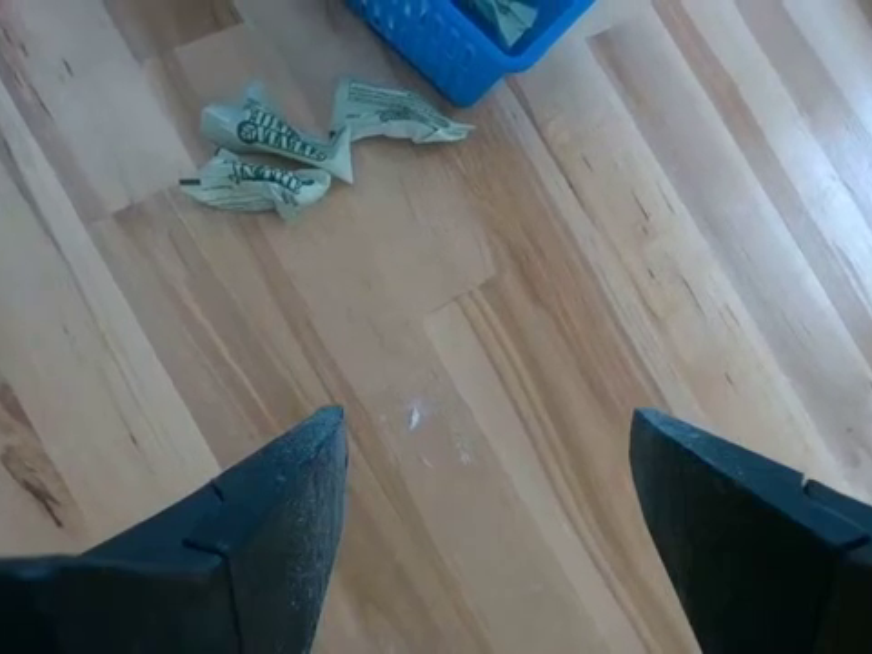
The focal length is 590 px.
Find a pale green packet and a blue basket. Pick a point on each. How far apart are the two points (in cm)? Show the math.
Pale green packet: at (373, 111), depth: about 23.1 cm
Blue basket: at (426, 28), depth: about 22.0 cm
Gap in the image plane: about 3.5 cm
Depth gap = 23.1 - 22.0 = 1.1 cm
Distance = sqrt(gap in the image plane^2 + depth gap^2) = sqrt(3.5^2 + 1.1^2) = 3.7 cm
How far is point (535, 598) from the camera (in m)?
0.222
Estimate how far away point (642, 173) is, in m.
0.263
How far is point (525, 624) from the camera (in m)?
0.220
